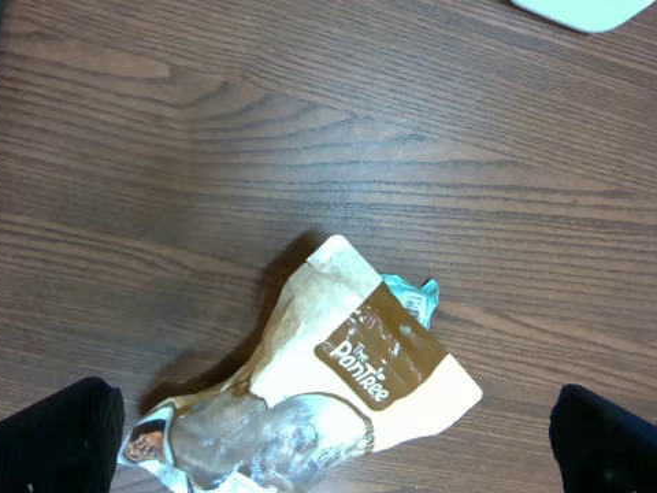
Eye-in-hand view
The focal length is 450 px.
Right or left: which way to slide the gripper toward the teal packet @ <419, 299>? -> right
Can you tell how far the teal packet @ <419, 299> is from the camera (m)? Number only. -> 0.330
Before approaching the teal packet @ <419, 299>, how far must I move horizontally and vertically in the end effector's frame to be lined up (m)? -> 0.065 right, 0.107 down
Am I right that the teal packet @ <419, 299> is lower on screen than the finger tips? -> no
